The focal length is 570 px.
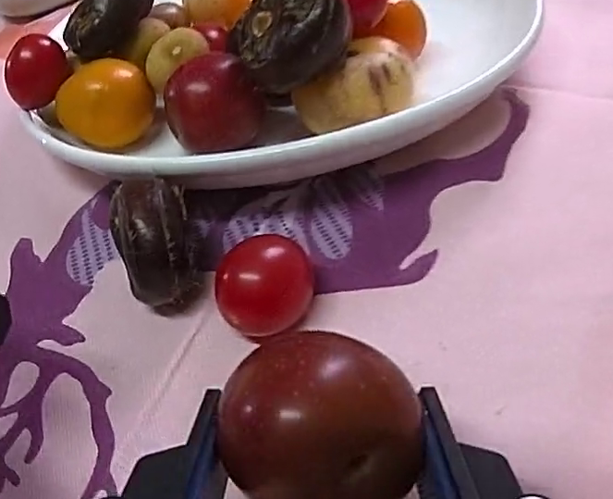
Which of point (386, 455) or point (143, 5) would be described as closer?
point (386, 455)

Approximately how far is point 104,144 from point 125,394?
10.9cm

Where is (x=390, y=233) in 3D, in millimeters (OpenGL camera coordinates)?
(28, 5, -187)

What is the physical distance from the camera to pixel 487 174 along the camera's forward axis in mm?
197

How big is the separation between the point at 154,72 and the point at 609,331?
0.625 feet

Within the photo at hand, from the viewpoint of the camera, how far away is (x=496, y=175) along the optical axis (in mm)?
197

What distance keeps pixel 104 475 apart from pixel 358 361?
93 millimetres

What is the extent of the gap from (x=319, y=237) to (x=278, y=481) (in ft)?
0.360

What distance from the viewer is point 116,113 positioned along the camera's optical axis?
215mm

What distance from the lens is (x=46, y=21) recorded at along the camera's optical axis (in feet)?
1.217

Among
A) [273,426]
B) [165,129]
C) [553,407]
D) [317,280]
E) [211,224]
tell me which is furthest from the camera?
[165,129]

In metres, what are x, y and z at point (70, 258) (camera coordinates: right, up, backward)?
(-0.090, -0.003, -0.204)

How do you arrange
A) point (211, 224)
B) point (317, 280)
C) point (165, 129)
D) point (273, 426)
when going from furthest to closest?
1. point (165, 129)
2. point (211, 224)
3. point (317, 280)
4. point (273, 426)

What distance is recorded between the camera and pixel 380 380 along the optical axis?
98mm

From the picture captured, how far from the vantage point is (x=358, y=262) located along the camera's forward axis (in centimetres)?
18.1

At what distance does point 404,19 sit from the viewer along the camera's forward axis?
0.722 ft

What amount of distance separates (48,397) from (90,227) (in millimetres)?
72

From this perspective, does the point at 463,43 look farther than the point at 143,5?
Yes

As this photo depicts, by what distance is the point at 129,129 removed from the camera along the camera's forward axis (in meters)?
0.221

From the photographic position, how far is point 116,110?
21.5 centimetres

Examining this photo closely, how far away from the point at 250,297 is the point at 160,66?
112 mm

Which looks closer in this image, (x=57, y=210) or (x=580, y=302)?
(x=580, y=302)

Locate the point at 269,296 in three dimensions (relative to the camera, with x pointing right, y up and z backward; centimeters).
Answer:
(-1.0, -1.3, -15.7)
